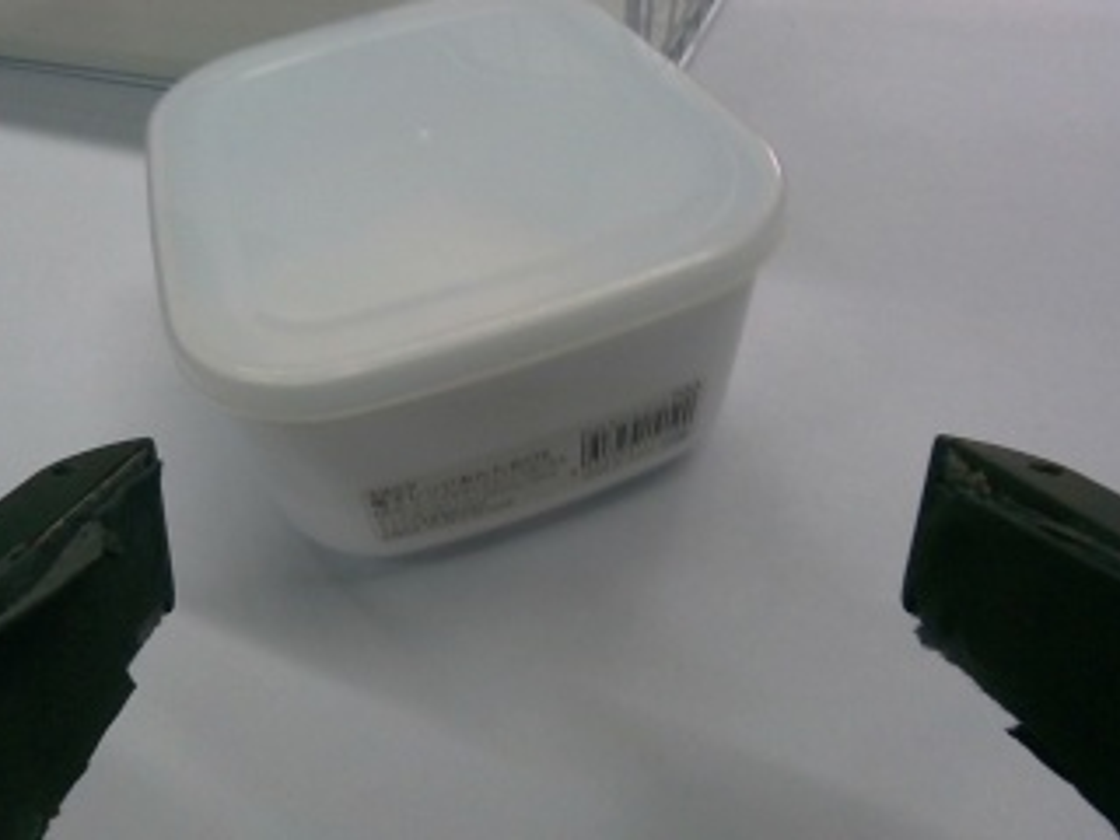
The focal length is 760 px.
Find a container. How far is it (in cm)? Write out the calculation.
Location: (467, 201)
Endpoints: (172, 345), (778, 172)
Size in pixels = sqrt((778 - 172)^2 + (345 - 172)^2) = 630 px
Physical size ≈ 11.0 cm
Distance from the camera = focal length * physical size / size in pixels = 760 * 11.0 / 630 = 13.3 cm
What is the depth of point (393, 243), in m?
0.14
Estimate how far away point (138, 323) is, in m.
0.23
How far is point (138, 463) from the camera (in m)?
0.08
